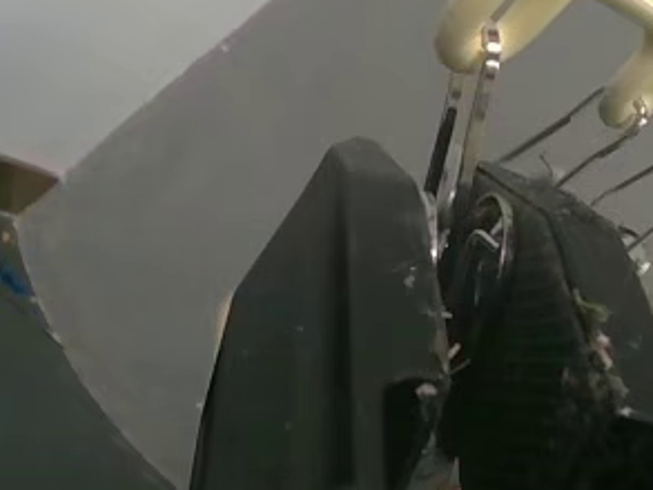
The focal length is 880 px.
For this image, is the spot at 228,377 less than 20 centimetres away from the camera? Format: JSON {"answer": true}
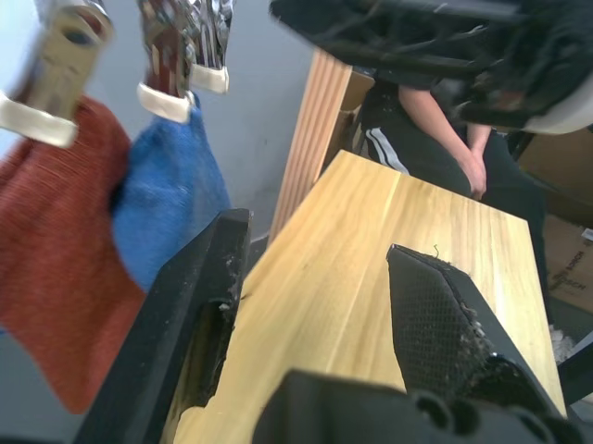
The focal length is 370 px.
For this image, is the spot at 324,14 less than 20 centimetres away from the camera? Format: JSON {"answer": true}
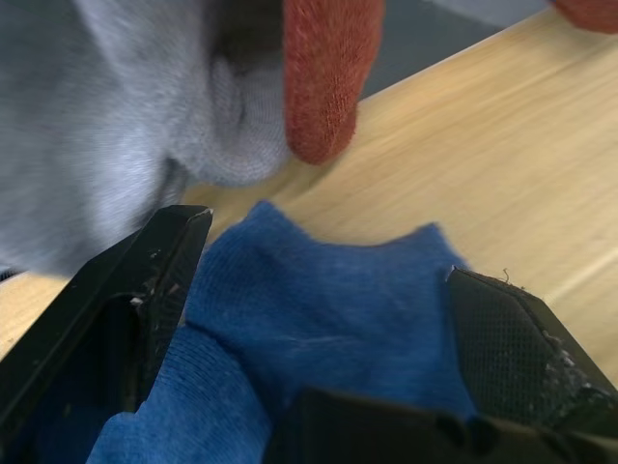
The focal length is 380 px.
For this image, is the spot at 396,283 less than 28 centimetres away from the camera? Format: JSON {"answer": true}
